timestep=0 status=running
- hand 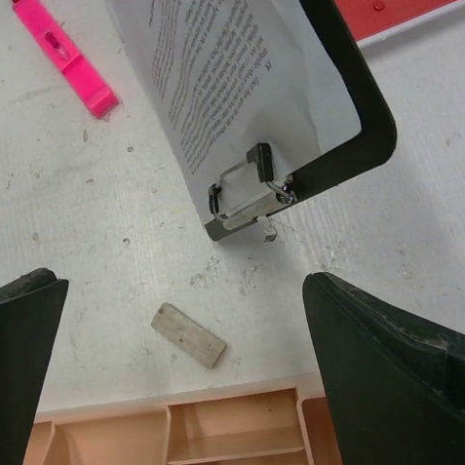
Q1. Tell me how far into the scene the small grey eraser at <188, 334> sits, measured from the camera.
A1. 11.8 in.

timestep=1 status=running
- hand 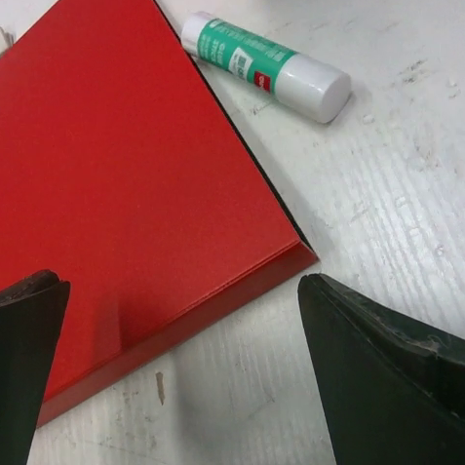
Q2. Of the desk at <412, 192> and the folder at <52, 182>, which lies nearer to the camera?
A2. The desk.

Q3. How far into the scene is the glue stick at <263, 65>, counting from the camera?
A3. 6.7 in.

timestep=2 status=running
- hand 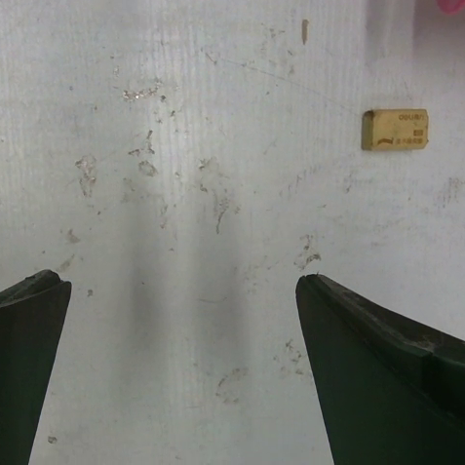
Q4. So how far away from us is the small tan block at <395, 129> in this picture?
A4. 9.0 in.

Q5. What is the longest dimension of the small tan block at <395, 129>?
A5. 1.4 in.

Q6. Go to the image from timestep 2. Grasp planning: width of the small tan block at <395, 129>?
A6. 0.9 in.

